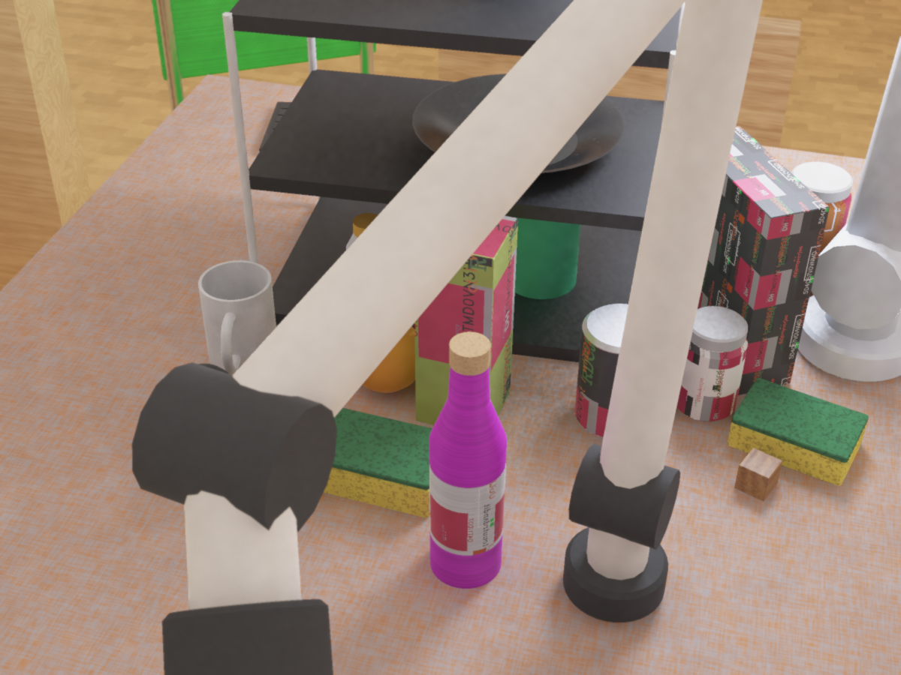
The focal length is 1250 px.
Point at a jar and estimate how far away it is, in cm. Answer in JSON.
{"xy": [713, 364], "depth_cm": 114.2}
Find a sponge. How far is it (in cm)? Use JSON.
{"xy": [798, 430], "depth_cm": 112.9}
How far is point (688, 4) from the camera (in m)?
0.809
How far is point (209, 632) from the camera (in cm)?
51.5
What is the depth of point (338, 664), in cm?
96.3
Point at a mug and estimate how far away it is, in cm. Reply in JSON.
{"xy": [237, 317], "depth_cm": 119.7}
